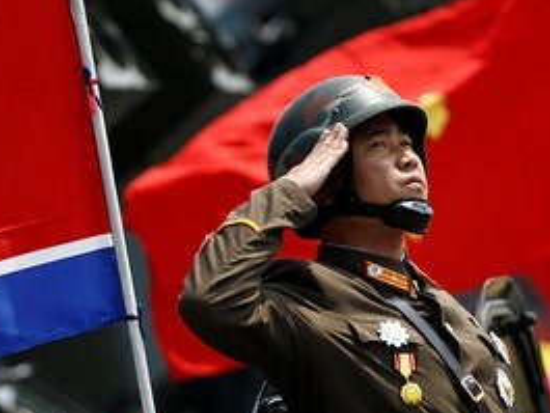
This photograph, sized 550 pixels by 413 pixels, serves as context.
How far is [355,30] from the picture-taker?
28636 millimetres

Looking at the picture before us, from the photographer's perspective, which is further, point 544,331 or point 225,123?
point 544,331

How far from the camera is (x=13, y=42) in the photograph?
14.7 meters

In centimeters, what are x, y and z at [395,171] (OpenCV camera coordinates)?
(29, -8, 1293)

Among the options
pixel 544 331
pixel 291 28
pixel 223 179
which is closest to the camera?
pixel 223 179

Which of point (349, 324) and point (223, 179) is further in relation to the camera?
point (223, 179)

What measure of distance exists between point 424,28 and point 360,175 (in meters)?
9.13

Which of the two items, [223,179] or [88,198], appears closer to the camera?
[88,198]

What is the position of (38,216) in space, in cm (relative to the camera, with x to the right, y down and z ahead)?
(-63, 3, 1445)

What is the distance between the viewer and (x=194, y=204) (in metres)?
20.2

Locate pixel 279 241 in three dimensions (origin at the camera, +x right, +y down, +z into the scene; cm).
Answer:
(1, 8, 1232)

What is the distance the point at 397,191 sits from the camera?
507 inches

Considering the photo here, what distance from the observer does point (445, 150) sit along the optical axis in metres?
22.1

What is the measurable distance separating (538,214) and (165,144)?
2969 mm

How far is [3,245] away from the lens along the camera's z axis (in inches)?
567

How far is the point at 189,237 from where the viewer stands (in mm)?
19927

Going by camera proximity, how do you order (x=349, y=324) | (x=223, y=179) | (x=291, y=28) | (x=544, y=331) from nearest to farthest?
(x=349, y=324) → (x=223, y=179) → (x=291, y=28) → (x=544, y=331)

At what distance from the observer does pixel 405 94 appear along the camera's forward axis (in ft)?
71.2

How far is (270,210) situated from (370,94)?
0.80 meters

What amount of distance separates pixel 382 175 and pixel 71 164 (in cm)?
180

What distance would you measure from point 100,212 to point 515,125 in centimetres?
805

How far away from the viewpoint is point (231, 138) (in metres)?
20.5

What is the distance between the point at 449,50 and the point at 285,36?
6.39 meters
